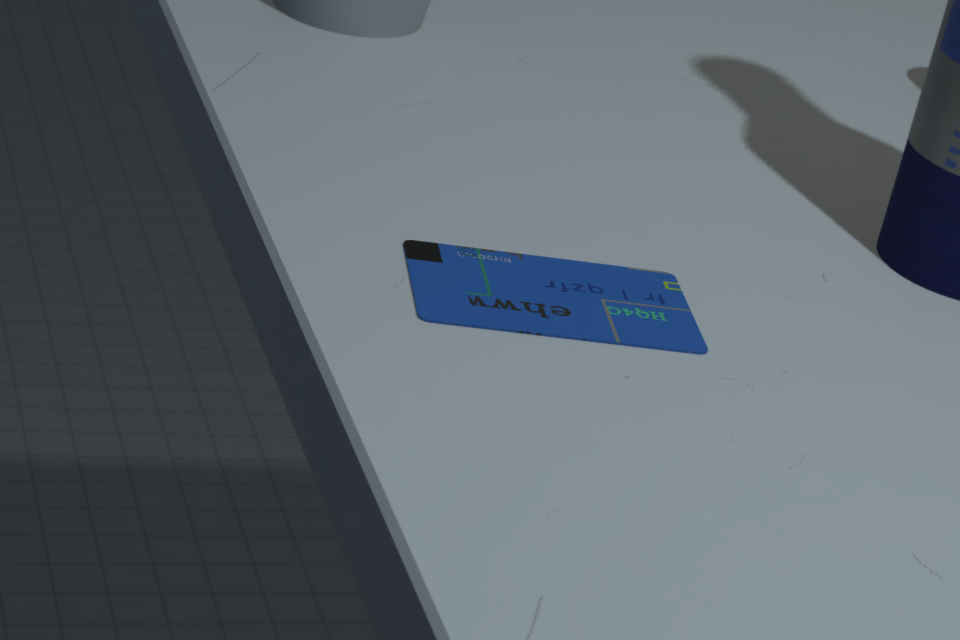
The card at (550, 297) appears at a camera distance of sixty-four centimetres.
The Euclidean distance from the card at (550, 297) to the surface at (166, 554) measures one hundred fifty-six centimetres.
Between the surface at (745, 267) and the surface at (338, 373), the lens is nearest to the surface at (338, 373).
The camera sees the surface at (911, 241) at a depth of seventy-one centimetres.
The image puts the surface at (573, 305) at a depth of sixty-four centimetres.
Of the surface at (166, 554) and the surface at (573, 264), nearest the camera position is the surface at (573, 264).
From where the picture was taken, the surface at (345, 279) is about sixty-three centimetres away.
